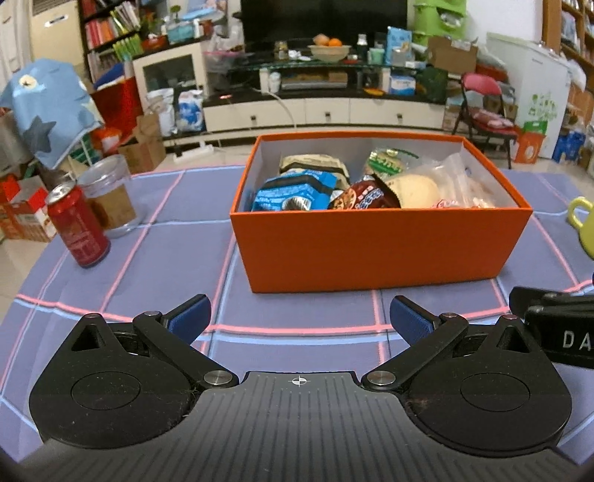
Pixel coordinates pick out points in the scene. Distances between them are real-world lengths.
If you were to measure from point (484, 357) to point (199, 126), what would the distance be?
1.67 m

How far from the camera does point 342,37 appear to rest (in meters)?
1.34

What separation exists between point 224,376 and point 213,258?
0.882ft

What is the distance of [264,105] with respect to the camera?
1.37m

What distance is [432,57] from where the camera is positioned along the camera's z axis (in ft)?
4.24

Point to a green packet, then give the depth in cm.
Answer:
(388, 161), 31.9 cm

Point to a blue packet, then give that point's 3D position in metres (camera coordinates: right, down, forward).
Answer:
[293,192], at (-0.008, -0.034, 0.243)

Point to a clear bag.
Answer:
[412, 188]

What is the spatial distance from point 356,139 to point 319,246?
176 millimetres

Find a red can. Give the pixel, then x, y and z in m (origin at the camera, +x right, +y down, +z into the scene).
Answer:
(80, 225), at (-0.292, -0.007, 0.276)

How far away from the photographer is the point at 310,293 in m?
0.28

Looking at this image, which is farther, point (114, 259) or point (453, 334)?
point (114, 259)

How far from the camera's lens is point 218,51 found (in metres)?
1.28

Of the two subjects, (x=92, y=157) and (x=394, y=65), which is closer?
(x=92, y=157)

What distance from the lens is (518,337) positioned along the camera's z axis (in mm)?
73

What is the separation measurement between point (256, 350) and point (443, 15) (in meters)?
2.02

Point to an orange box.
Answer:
(371, 248)

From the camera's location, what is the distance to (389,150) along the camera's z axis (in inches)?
12.70

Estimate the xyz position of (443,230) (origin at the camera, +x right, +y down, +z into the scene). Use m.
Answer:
(0.120, -0.001, 0.216)

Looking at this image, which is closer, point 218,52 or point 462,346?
point 462,346

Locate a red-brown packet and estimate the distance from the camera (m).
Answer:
(366, 194), 0.248 m

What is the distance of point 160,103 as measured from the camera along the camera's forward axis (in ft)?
4.50

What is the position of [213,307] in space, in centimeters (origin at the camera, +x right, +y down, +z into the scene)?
(-9.1, 7.7, 26.4)
